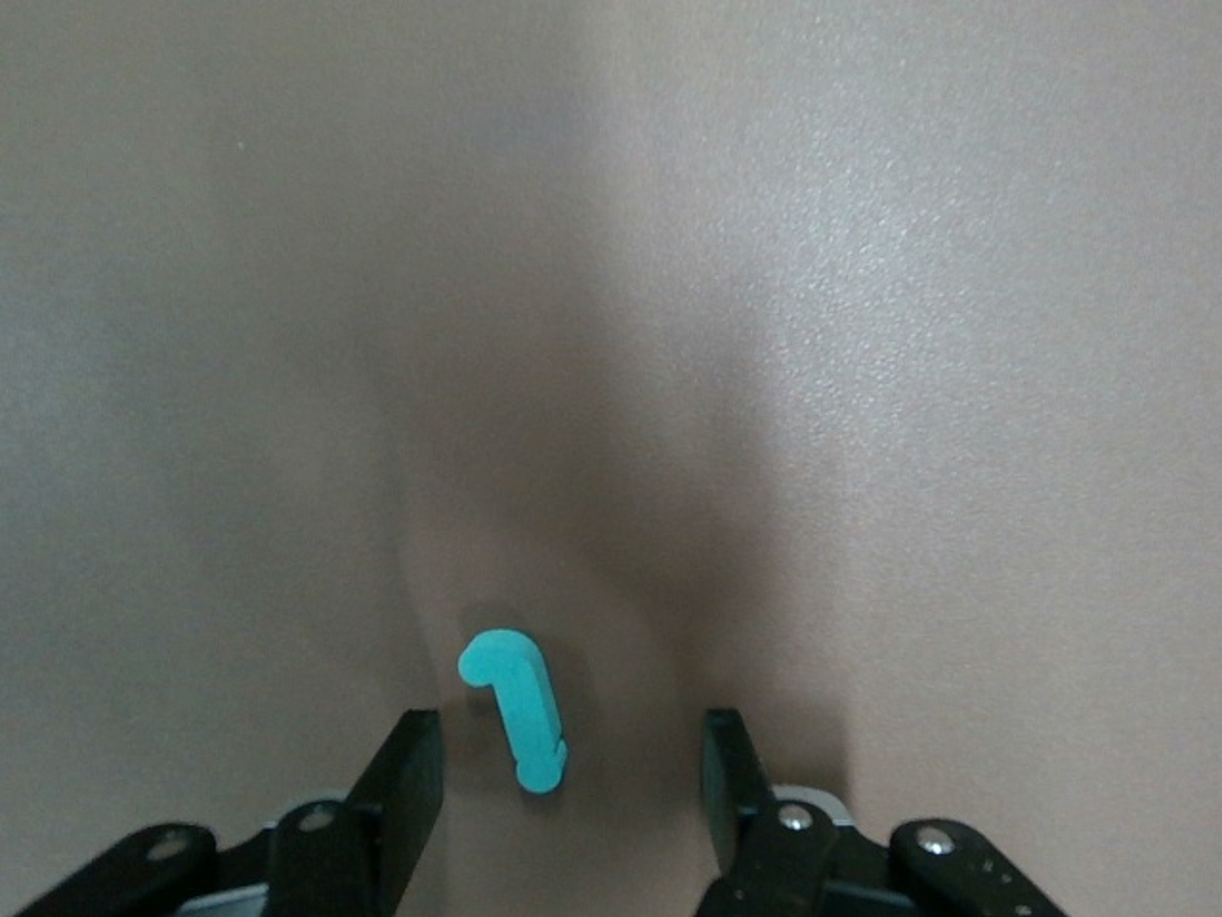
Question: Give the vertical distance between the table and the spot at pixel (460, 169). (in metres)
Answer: Its height is 0.000 meters.

